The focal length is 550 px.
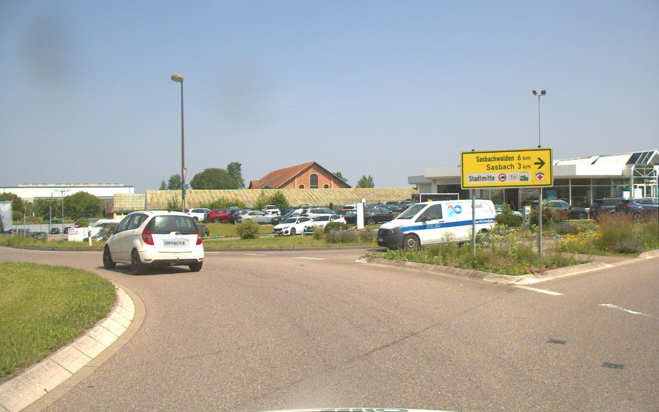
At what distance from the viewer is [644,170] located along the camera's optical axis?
56305 millimetres

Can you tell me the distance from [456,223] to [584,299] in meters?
12.4

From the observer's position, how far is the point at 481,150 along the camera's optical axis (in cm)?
1529

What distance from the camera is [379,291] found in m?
10.7

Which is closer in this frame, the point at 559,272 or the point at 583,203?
the point at 559,272

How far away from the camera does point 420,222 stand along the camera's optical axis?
21.4 m

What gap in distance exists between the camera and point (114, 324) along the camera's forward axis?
6.87 metres

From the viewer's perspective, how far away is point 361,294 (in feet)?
33.2

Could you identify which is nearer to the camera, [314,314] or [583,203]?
[314,314]

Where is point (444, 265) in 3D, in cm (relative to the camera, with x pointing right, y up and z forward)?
(287, -155, 1442)

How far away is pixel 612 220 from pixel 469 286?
32.2 feet

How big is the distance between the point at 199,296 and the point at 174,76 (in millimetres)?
19774

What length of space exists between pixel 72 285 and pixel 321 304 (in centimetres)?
469

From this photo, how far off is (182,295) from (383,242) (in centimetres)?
1269

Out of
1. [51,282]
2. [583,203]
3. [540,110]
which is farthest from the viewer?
[583,203]

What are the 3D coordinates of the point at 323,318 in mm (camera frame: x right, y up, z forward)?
(-170, -1579, 7912)

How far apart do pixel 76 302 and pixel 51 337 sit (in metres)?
2.64

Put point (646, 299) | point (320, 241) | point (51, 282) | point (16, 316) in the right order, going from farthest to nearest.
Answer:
point (320, 241)
point (51, 282)
point (646, 299)
point (16, 316)

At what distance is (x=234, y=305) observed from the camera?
896cm

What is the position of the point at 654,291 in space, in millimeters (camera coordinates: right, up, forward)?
(6043, -1599, 10497)

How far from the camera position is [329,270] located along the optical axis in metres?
14.6

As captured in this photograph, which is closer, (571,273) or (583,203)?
(571,273)

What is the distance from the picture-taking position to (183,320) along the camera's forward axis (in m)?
7.64
